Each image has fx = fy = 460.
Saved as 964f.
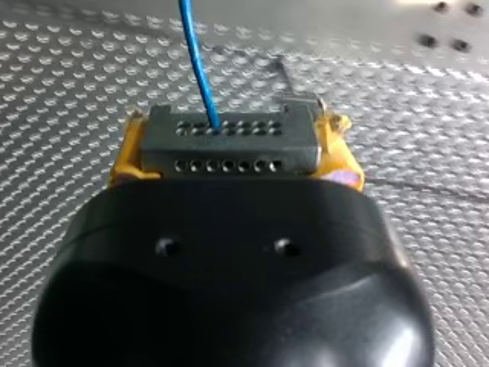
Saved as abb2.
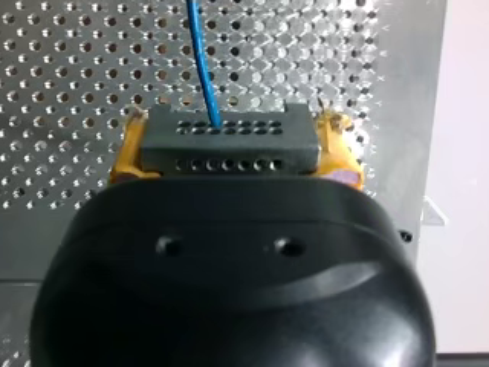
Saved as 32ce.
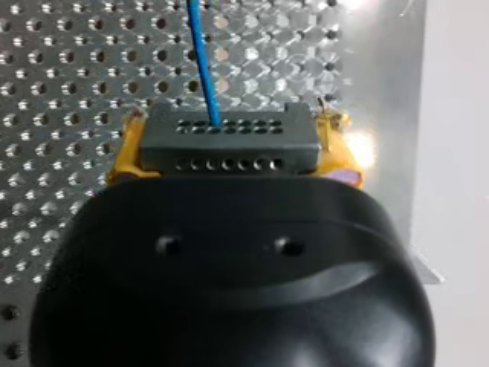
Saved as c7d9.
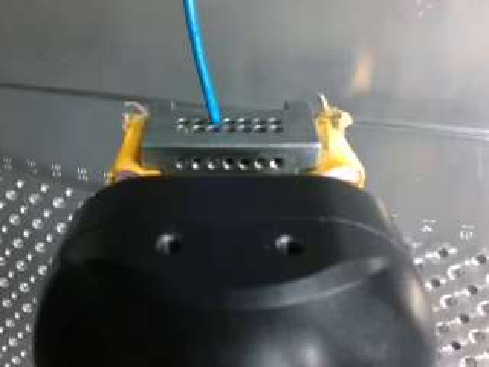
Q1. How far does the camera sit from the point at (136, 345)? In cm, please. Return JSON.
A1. {"answer_cm": 6.7}

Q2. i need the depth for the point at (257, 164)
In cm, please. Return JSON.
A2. {"answer_cm": 12.5}

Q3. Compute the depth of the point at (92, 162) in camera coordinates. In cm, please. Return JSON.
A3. {"answer_cm": 30.4}

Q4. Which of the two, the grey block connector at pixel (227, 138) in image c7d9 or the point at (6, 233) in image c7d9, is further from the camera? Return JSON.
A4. {"answer": "point at (6, 233) in image c7d9"}

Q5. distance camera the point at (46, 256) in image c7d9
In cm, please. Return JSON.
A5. {"answer_cm": 34.2}

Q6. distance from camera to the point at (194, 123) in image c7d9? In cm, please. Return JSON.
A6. {"answer_cm": 13.2}

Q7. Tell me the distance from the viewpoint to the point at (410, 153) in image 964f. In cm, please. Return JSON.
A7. {"answer_cm": 48.5}

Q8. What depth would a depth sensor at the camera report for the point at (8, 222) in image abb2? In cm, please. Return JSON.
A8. {"answer_cm": 38.4}

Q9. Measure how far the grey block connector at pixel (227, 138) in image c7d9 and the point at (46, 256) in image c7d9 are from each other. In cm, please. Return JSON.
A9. {"answer_cm": 27.2}

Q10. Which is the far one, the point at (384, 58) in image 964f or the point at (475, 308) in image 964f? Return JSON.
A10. {"answer": "point at (475, 308) in image 964f"}

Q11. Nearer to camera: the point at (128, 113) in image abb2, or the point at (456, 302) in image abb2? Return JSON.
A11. {"answer": "point at (128, 113) in image abb2"}

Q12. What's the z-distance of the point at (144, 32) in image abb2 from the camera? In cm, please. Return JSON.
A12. {"answer_cm": 36.8}

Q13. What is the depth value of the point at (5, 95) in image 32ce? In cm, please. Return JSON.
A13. {"answer_cm": 29.5}

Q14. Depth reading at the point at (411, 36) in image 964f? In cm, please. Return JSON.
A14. {"answer_cm": 42.6}

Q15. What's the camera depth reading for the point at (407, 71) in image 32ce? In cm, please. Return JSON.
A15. {"answer_cm": 31.5}

